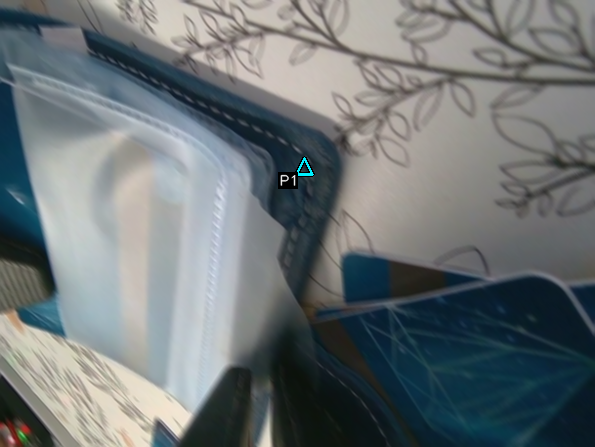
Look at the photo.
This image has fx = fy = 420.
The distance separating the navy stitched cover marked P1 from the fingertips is 55 mm.
